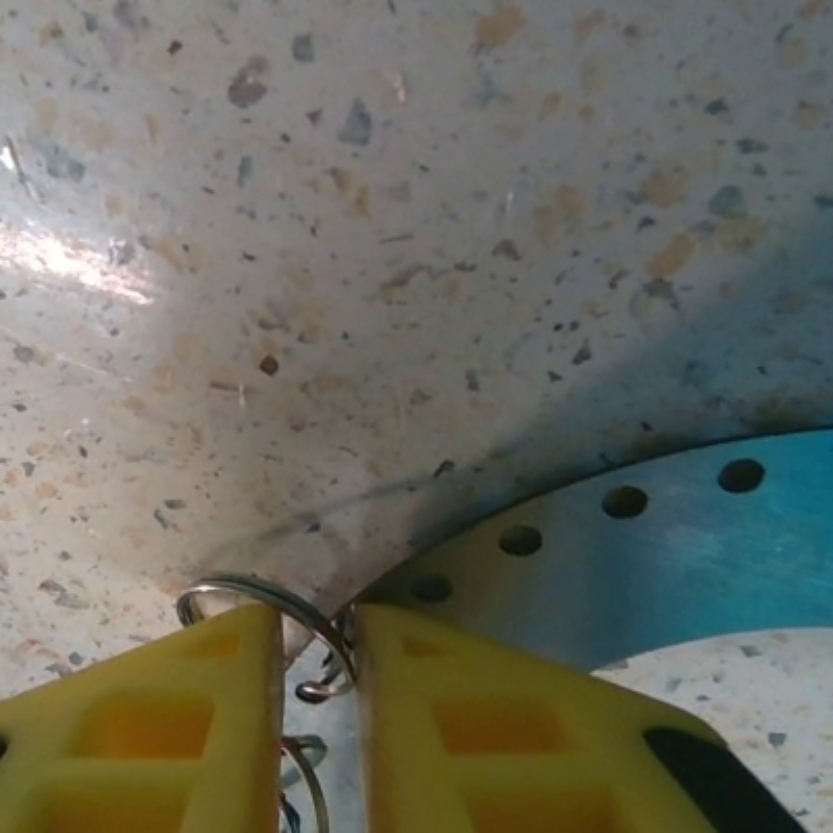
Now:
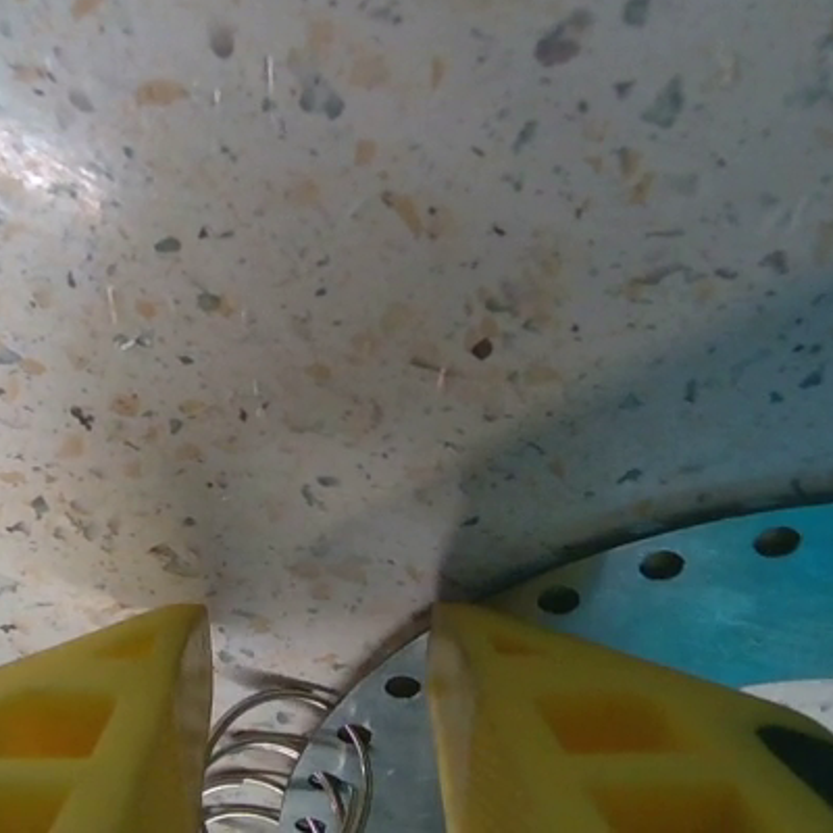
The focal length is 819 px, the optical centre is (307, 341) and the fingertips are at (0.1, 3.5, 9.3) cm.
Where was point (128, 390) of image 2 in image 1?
out of view
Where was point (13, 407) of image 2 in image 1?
out of view
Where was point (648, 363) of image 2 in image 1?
[423, 359]
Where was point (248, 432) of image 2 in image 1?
[92, 466]
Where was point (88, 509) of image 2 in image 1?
out of view
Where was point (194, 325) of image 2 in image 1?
[18, 376]
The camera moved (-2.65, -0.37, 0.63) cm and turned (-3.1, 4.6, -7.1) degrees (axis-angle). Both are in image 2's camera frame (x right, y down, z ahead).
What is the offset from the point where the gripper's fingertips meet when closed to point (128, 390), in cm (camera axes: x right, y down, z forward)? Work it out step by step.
Match in image 1: out of view, so can't triangulate
Depth by eye ~ 8.1 cm
Right of the camera = (x - centre x) * depth / focal length = (128 - 307) * 8.1 / 819 = -1.8 cm
Down from the camera = (y - centre y) * depth / focal length = (390 - 341) * 8.1 / 819 = 0.5 cm
Offset = (right, down, depth) - fingertips = (-1.8, 0.5, 8.1) - (0.1, 3.5, 9.3) = (-1.9, -3.0, -1.2) cm
Between the fingers? no
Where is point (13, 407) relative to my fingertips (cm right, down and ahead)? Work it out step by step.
Match in image 1: out of view, so can't triangulate
Depth by eye ~ 8.3 cm
Right of the camera = (x - centre x) * depth / focal length = (13 - 307) * 8.3 / 819 = -3.0 cm
Down from the camera = (y - centre y) * depth / focal length = (407 - 341) * 8.3 / 819 = 0.7 cm
Offset = (right, down, depth) - fingertips = (-3.0, 0.7, 8.3) - (0.1, 3.5, 9.3) = (-3.1, -2.8, -1.0) cm
Between the fingers? no
